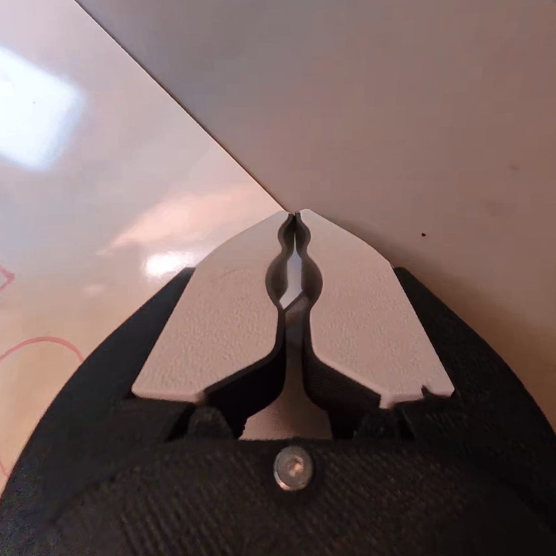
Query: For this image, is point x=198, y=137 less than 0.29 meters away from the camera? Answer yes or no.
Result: yes
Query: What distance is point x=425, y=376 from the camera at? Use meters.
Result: 0.07 meters
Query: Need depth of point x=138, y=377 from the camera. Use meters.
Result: 0.07 meters
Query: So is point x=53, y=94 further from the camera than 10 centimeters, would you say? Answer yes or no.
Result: yes
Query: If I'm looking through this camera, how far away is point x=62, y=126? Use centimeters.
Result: 17 centimeters
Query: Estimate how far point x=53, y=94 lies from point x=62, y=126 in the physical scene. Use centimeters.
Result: 2 centimeters
